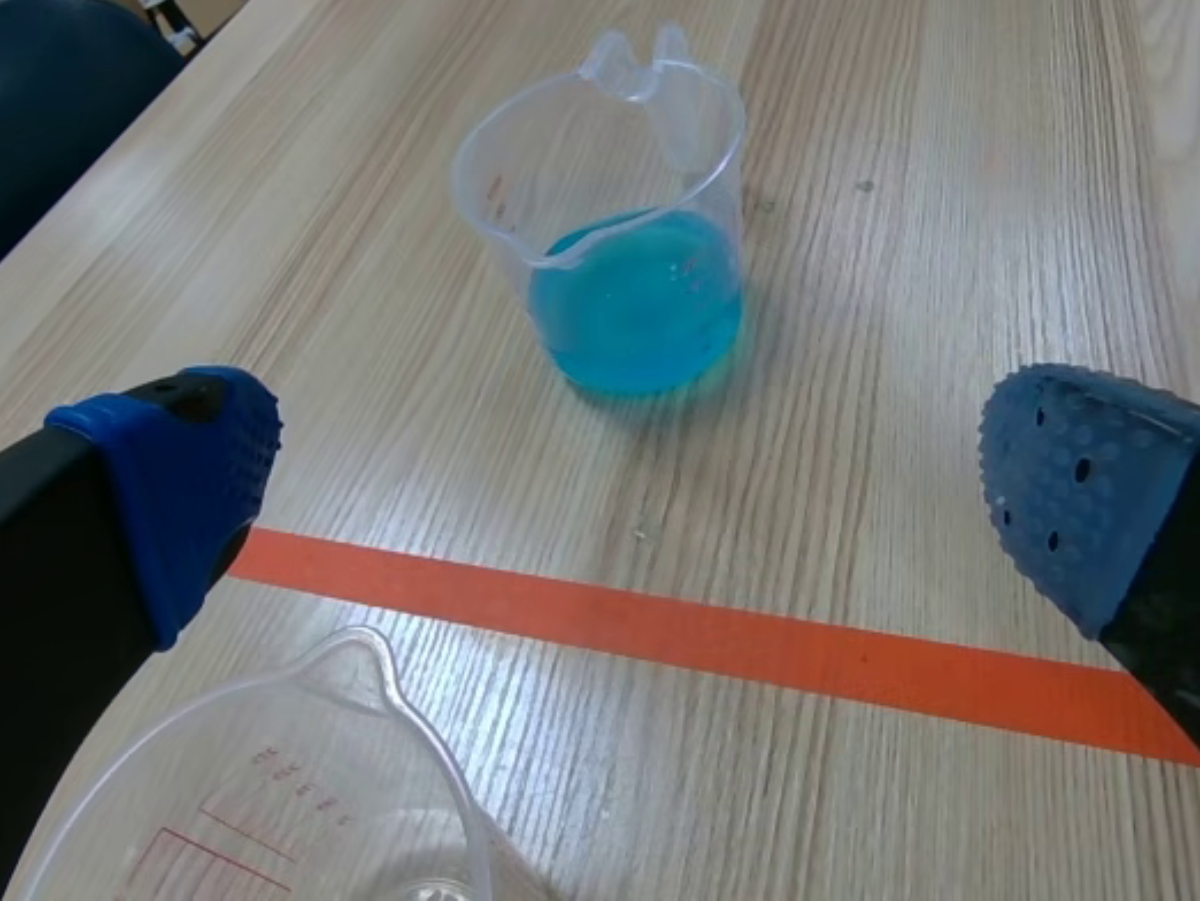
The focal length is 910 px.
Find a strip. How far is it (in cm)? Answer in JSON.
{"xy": [1054, 699], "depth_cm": 22.2}
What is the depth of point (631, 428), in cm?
31.4
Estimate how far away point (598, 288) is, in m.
0.27
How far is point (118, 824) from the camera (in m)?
0.18
